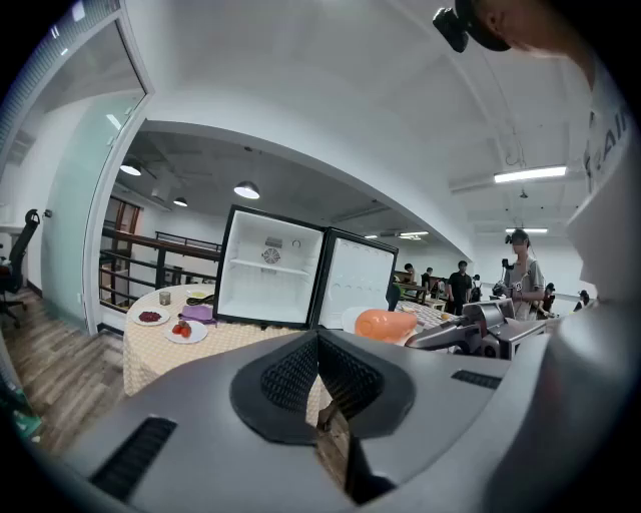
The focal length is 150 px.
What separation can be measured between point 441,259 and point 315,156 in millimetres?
5171

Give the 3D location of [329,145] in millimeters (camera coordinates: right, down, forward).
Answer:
(97, -1144, 1352)

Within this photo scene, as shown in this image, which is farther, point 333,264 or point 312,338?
point 333,264

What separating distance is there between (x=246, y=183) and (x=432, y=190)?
3.273m

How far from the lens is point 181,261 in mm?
3576

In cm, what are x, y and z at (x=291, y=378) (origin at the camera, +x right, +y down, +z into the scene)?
(-1.6, 6.9, 7.1)

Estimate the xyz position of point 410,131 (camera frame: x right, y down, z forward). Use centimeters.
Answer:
(133.4, -184.6, 165.0)

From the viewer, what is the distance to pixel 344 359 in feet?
0.252

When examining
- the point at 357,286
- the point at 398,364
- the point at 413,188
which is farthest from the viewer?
the point at 413,188

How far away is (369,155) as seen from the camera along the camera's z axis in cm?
156.7

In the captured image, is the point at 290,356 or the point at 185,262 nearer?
the point at 290,356

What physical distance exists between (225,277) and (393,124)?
2563mm

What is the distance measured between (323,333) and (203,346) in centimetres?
46.1

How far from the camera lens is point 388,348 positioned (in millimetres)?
75

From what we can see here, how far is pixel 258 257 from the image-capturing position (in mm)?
710

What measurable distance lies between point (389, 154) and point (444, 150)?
4.372 feet

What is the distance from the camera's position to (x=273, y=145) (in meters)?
1.169

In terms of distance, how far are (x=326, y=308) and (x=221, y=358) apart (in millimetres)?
540

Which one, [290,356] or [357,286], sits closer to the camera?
[290,356]

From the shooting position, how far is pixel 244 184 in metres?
2.304

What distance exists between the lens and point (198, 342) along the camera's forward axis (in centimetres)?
34.0

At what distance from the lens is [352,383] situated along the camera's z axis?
6.8 centimetres

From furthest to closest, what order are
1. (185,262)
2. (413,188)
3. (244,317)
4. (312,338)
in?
(185,262) > (413,188) > (244,317) > (312,338)
